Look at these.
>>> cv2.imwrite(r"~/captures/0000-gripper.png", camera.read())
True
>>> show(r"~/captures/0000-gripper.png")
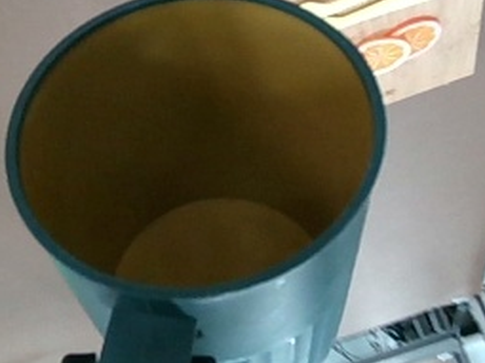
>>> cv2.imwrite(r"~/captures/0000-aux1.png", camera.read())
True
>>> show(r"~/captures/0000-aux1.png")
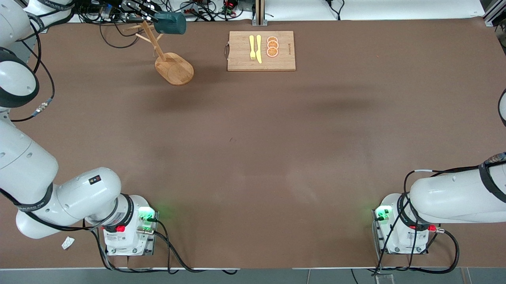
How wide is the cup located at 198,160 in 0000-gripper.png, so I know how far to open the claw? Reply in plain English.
The cup located at 198,160 in 0000-gripper.png is approximately 8.5 cm in width.
